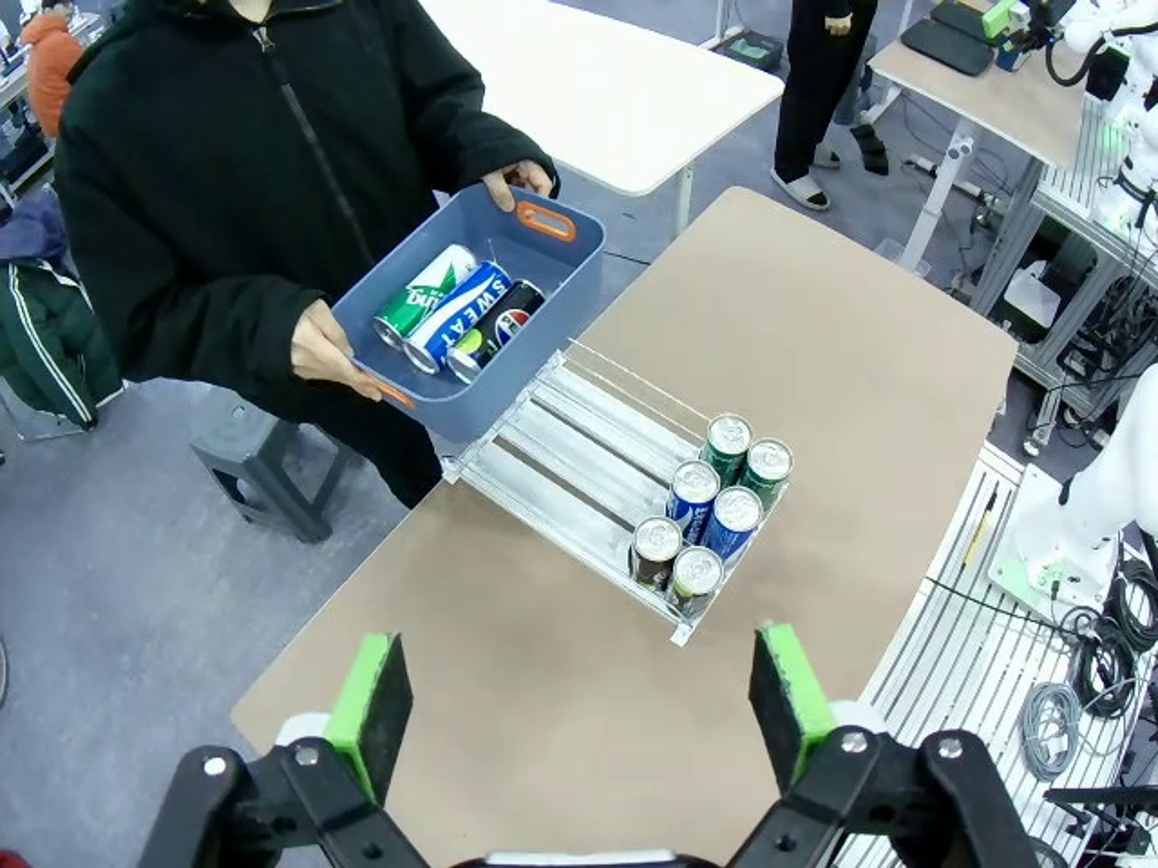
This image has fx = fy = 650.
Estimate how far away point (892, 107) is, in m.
2.788
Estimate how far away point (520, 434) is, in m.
0.875
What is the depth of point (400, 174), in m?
0.762
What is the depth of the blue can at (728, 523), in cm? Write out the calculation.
Physical size: about 4.9 cm
Endpoints: (711, 517), (753, 534)
Apparent size = sqrt((753 - 711)^2 + (534 - 517)^2) = 45 px
Depth = focal length * physical size / apparent size = 650 * 4.9 / 45 = 70.8 cm
